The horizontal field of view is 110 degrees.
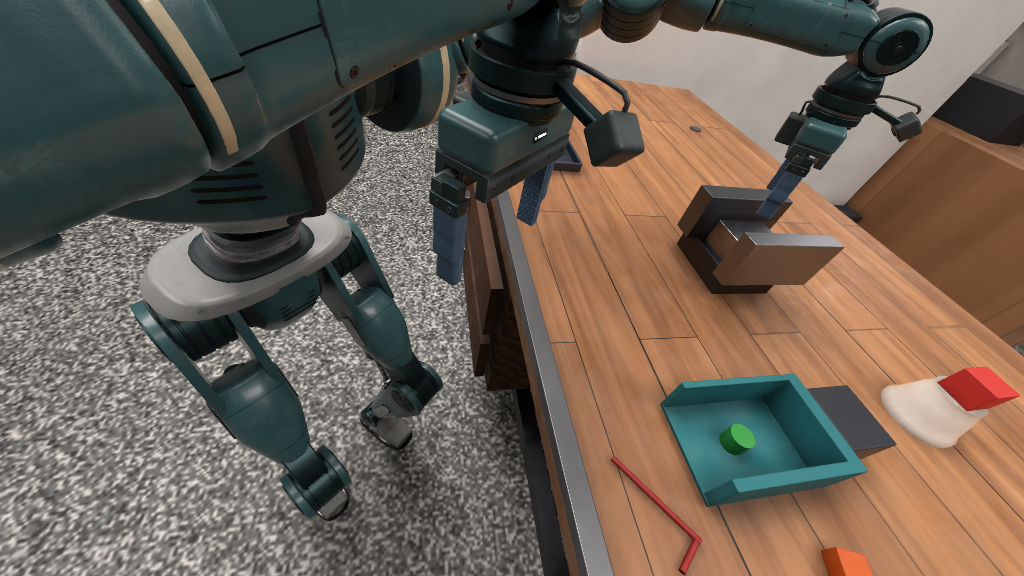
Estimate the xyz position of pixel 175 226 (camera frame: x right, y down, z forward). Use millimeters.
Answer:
(-1627, -297, 1763)

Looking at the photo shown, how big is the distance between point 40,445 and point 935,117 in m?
4.929

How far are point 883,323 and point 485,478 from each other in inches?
45.45

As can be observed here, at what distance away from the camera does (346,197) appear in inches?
84.24

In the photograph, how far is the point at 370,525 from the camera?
1.098 m

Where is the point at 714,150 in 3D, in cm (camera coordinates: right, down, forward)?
(72.9, -49.5, 131.3)

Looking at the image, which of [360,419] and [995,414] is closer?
[995,414]

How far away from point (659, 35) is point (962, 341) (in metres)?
1.650

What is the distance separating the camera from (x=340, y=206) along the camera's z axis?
2075 millimetres

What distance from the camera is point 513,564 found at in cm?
109.3

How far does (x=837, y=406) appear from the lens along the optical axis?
0.524 m

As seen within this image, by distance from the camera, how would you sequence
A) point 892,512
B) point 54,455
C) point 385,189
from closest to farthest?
1. point 892,512
2. point 54,455
3. point 385,189

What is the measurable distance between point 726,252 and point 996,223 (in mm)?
2764

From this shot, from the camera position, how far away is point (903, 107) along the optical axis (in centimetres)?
226.4

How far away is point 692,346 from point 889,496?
1.046 feet

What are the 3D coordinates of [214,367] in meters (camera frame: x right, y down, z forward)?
(-1.091, 0.292, 1.337)

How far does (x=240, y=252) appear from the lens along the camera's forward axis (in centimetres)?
53.6

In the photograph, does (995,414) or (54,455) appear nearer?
(995,414)

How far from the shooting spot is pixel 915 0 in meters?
1.813

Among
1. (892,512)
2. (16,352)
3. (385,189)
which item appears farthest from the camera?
(385,189)

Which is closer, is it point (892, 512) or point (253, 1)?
point (253, 1)

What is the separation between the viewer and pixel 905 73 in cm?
209.6

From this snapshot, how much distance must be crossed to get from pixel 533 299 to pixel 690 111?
4.688ft
